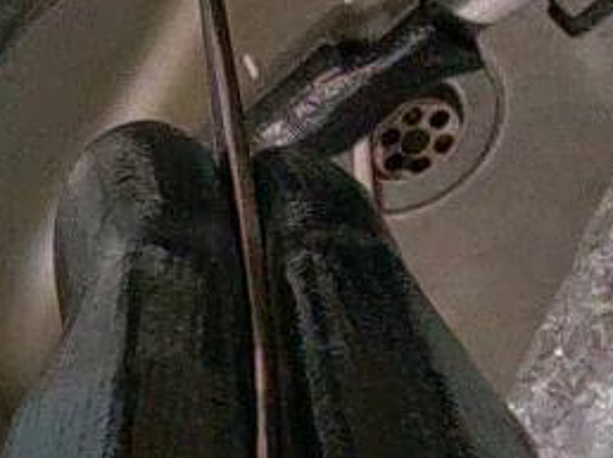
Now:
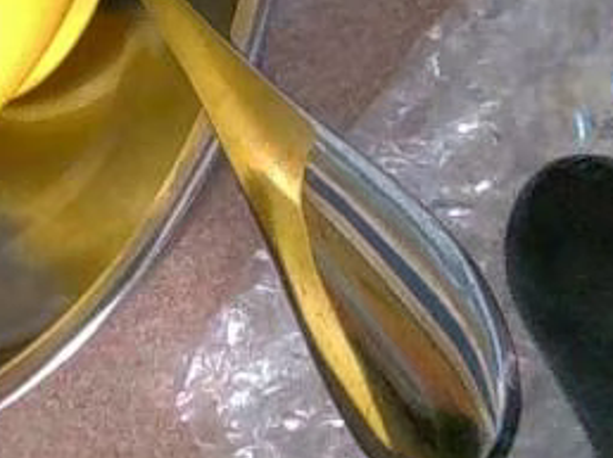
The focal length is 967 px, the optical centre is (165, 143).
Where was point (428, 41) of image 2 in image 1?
out of view
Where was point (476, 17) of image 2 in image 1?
out of view
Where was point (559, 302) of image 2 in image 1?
on the gripper
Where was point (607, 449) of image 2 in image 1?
on the gripper
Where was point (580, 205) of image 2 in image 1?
on the gripper
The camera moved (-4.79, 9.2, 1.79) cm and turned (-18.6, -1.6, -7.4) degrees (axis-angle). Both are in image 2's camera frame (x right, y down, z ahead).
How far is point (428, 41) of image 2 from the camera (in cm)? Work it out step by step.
In image 1: out of view, so can't triangulate
Estimated depth ≈ 13.3 cm
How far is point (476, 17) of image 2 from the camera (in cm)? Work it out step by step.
In image 1: out of view, so can't triangulate
Estimated depth ≈ 12.8 cm
